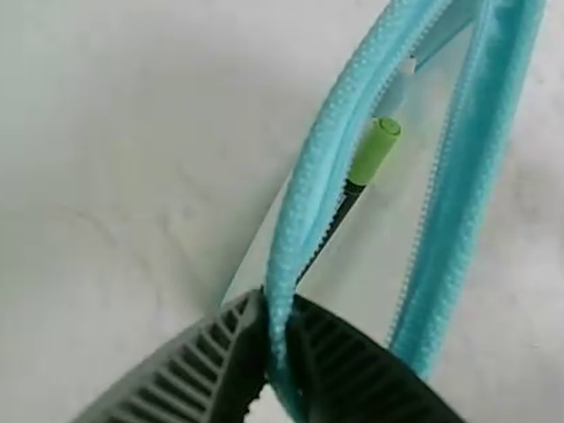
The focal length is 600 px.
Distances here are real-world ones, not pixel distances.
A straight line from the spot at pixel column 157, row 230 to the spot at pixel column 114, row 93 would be 8.4 centimetres long.
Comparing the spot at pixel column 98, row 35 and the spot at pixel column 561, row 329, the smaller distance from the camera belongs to the spot at pixel column 561, row 329.
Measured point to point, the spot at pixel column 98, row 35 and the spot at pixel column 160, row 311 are 16.2 centimetres apart.
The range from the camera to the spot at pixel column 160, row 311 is 31.3 centimetres.
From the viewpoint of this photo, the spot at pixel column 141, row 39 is 34.5 centimetres away.
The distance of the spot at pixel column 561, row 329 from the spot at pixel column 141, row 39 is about 27.1 centimetres.
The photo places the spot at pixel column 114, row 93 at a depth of 34.0 centimetres.
